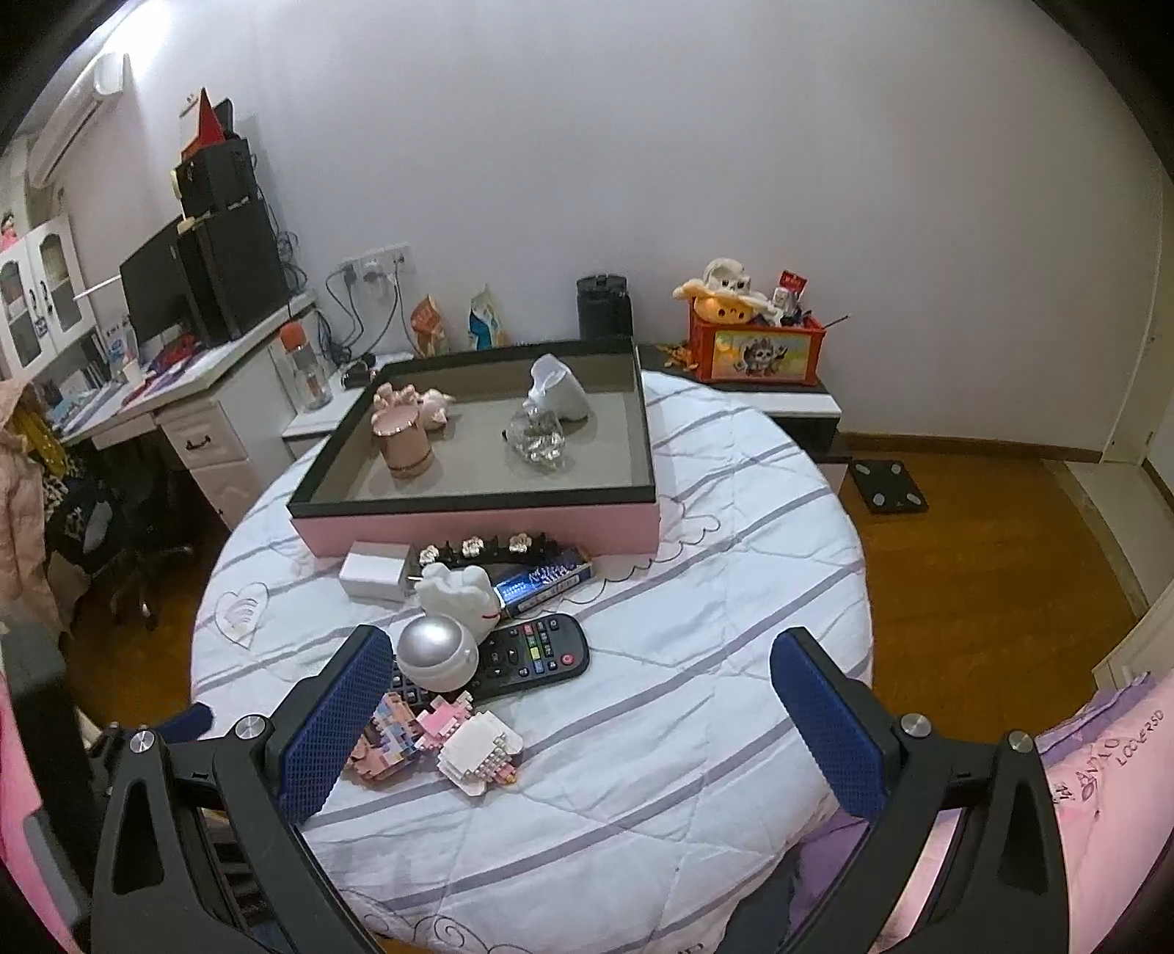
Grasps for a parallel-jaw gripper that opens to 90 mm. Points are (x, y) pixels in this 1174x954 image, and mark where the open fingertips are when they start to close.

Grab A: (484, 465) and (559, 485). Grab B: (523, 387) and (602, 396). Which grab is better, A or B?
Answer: B

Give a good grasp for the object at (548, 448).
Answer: [[512, 397], [597, 407]]

